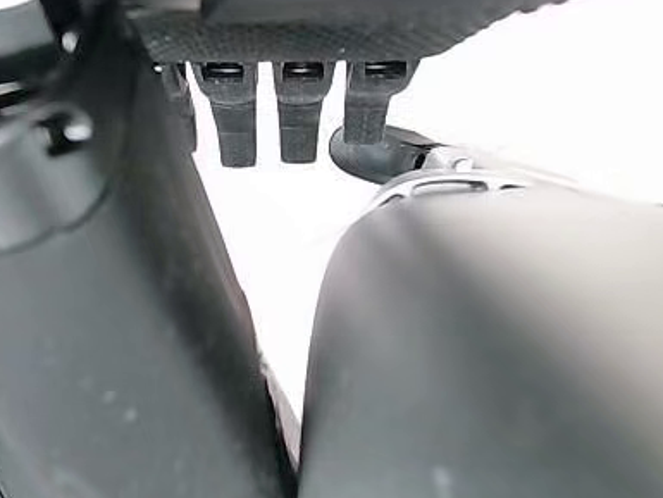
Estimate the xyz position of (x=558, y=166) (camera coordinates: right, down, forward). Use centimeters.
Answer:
(24.2, -9.2, 60.4)

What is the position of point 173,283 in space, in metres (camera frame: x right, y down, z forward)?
(-0.021, 0.004, 0.066)

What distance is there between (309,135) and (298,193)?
446 millimetres

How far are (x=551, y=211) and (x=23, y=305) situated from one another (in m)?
0.099

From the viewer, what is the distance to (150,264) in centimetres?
6.2

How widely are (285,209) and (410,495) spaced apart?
55.9 cm

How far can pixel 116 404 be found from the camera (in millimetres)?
67

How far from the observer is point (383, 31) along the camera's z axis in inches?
3.06

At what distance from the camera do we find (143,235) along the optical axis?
0.197ft

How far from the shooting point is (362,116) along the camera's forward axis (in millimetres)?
156

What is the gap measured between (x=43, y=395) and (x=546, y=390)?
2.43 inches

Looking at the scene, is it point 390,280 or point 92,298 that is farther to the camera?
point 390,280

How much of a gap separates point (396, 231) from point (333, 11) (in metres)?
0.048

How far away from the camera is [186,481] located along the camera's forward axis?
0.080 metres

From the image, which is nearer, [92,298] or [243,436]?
[92,298]

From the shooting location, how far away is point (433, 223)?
10.8 cm

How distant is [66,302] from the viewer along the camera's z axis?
57 millimetres

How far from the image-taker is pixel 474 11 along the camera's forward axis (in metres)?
0.073

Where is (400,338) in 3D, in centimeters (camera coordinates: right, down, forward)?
(1.0, 1.3, 8.0)
